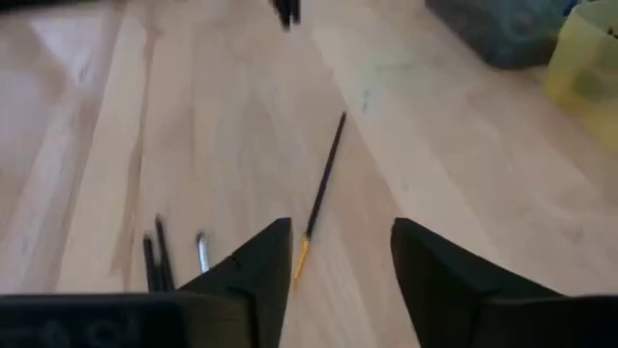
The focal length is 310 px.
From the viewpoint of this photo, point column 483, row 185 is 0.23 m away.
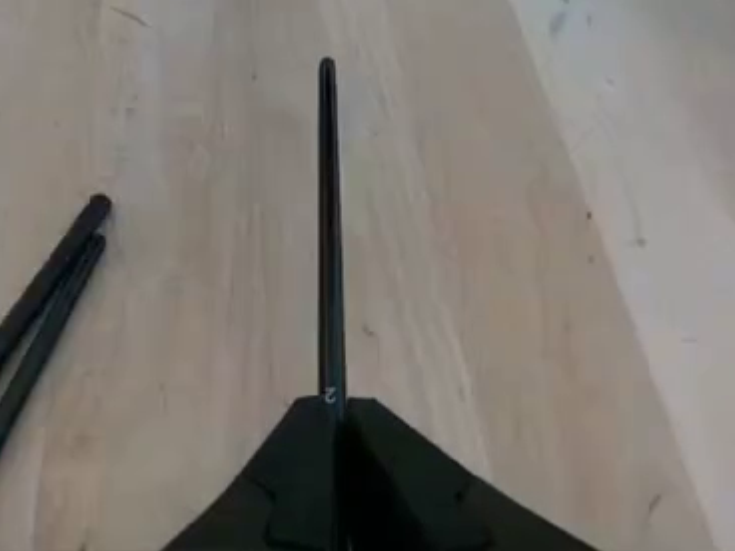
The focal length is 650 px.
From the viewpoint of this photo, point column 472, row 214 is 0.19 m away.
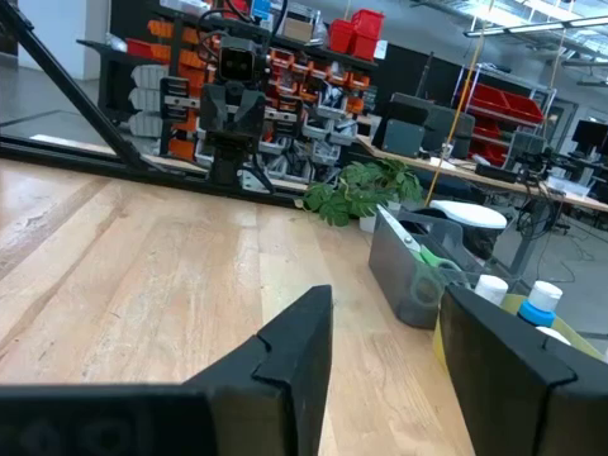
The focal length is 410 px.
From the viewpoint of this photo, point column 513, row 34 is 4.03 m away.
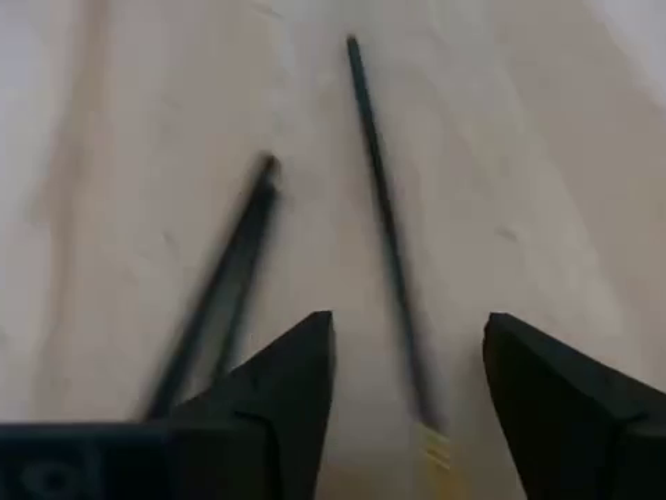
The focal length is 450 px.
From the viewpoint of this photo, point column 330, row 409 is 0.10 m away.
